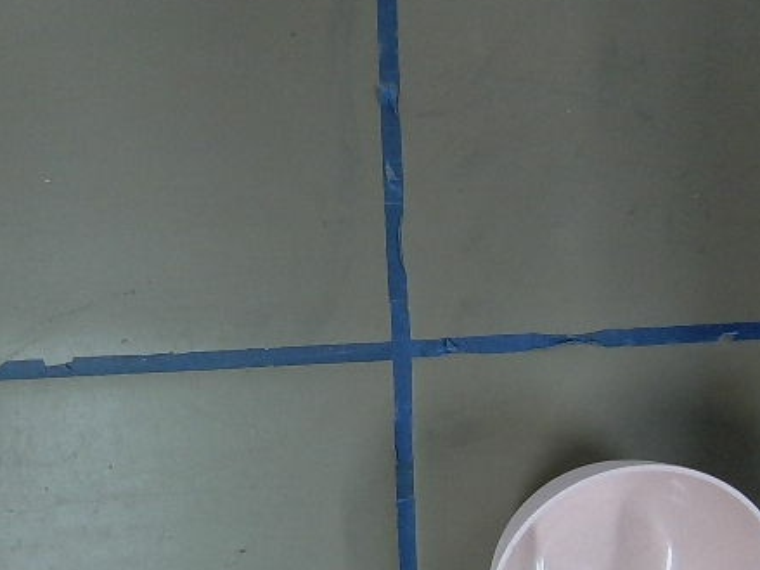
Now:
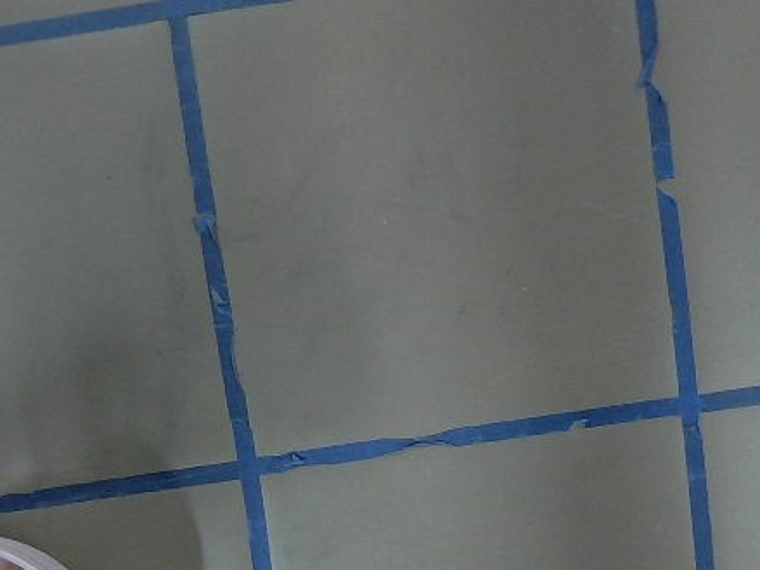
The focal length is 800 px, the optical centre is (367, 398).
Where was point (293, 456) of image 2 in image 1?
[447, 342]
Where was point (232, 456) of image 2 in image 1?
[387, 336]
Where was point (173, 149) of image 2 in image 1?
[364, 12]
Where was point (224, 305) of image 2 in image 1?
[396, 182]
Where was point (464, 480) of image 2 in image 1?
[609, 381]
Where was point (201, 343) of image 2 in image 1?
[369, 219]
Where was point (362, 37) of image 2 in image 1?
out of view
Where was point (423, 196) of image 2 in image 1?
[610, 90]
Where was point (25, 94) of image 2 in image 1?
out of view
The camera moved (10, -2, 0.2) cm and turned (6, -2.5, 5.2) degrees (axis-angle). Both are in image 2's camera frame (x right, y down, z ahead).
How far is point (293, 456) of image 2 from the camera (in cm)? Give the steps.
In image 1: (447, 342)
Lens distortion: small
Corrected for the turn = (447, 342) rotated by (-6, 2.5, -5.2) degrees = (481, 417)
Disparity in x = 481 − 293 = 188 px
Pixels from centre = 481 − 367 = 114 px
Depth = (focal length × move right − pixels from centre × move ahead) ÷ disparity = (800 × 10 − 114 × 0.2) ÷ 188 = (8000 − 22.8) ÷ 188 = 7977.2 ÷ 188 = 42.4 cm
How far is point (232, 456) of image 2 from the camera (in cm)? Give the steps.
In image 1: (387, 336)
Lens distortion: small
Corrected for the turn = (387, 336) rotated by (-6, 2.5, -5.2) degrees = (420, 417)
Disparity in x = 420 − 232 = 188 px
Pixels from centre = 420 − 367 = 53 px
Depth = (focal length × move right − pixels from centre × move ahead) ÷ disparity = (800 × 10 − 53 × 0.2) ÷ 188 = (8000 − 10.6) ÷ 188 = 7989.4 ÷ 188 = 42.5 cm
